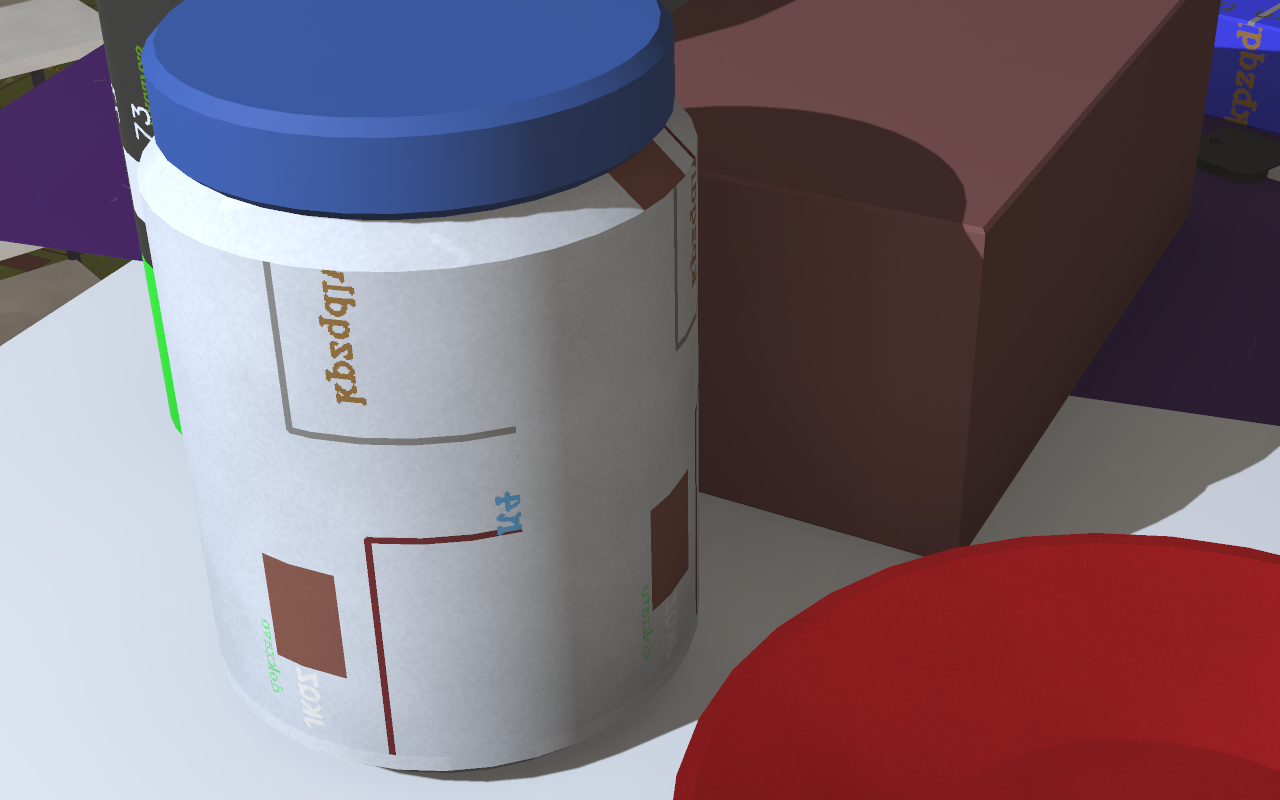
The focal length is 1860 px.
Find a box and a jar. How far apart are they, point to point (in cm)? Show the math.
Box: at (921, 237), depth ~ 31.9 cm
Jar: at (433, 361), depth ~ 25.7 cm
Difference in the image plane ~ 8.0 cm
Depth difference = 31.9 - 25.7 = 6.2 cm
Distance = sqrt(difference in the image plane**2 + depth difference**2) = sqrt(8.0**2 + 6.2**2) = 10.1 cm
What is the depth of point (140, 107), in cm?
35.1
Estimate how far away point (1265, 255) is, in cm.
45.6
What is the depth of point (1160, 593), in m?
0.314
